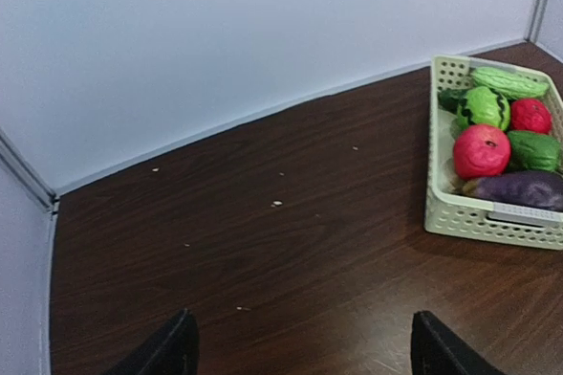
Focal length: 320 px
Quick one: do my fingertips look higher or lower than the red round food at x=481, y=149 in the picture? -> lower
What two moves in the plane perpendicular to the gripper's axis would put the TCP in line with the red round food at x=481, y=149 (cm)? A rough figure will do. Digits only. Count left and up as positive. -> (-21, -4)
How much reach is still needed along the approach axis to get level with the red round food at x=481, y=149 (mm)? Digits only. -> 257
